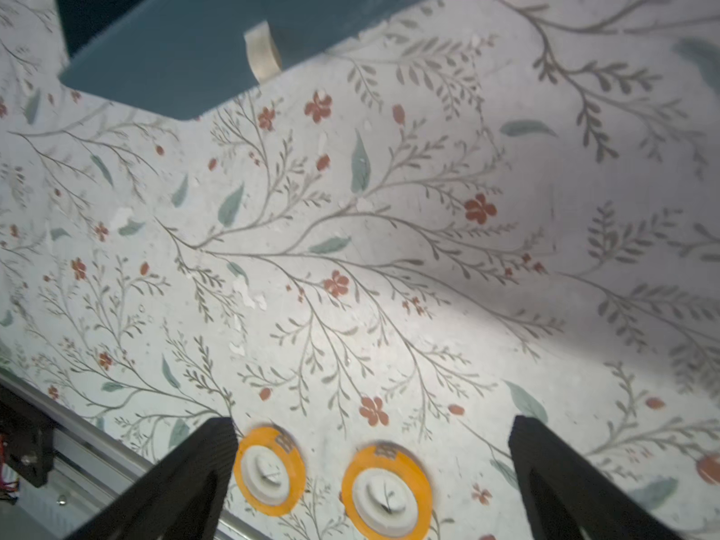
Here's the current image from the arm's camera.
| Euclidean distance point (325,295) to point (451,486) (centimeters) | 12.6 |
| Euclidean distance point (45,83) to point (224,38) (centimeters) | 23.7 |
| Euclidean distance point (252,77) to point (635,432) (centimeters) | 26.3 |
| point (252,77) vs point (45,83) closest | point (252,77) |
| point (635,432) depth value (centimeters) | 13.6 |
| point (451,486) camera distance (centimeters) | 17.2 |
